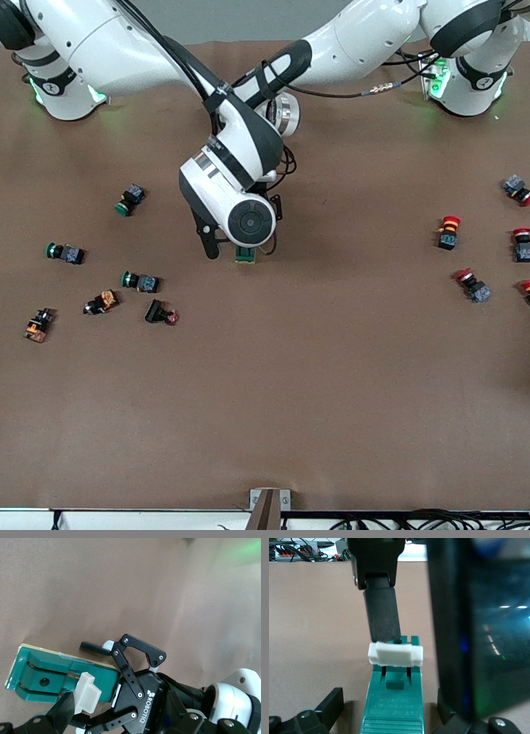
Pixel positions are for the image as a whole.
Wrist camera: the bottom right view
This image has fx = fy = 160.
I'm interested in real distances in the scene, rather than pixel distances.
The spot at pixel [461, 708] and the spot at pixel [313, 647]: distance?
They're about 19.3 cm apart.
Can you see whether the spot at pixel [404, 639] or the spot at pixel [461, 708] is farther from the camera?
It would be the spot at pixel [404, 639].
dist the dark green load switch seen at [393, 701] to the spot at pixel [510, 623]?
That's roughly 22.8 cm.
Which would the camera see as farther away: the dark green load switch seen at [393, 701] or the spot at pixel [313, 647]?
That's the spot at pixel [313, 647].
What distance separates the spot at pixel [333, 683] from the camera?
About 16.7 cm from the camera.
